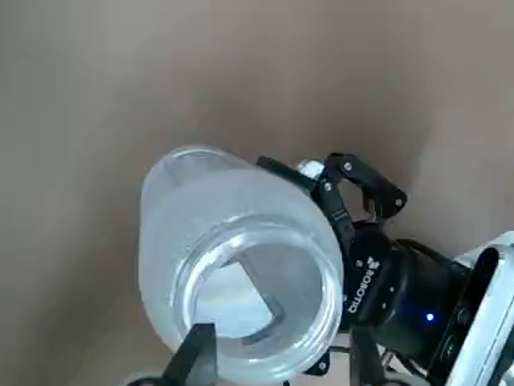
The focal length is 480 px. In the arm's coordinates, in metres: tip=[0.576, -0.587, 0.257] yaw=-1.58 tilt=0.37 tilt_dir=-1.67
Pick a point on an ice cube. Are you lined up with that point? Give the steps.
Ice cube: at (237, 301)
Going straight down, the gripper lands at: (260, 310)
Error right in the image ≈ -0.008 m
Error up in the image ≈ 0.004 m
Image right, in the arm's axes = (cos(yaw), sin(yaw)) = (cos(-1.58), sin(-1.58)) = (-0.009, -1.000)
Image up, in the arm's axes = (-sin(yaw), cos(yaw)) = (1.000, -0.009)
Move = error right × image right + error up × image up = -0.008 × (-0.009, -1.000) + 0.004 × (1.000, -0.009) = (0.004, 0.008) m
Goal = tip + move = (0.576, -0.587) + (0.004, 0.008) = (0.580, -0.579) m
Length of the move = √(0.004² + 0.008²) = 0.009 m
Lined up (within 0.02 m)? 0.009 < 0.02, so yes
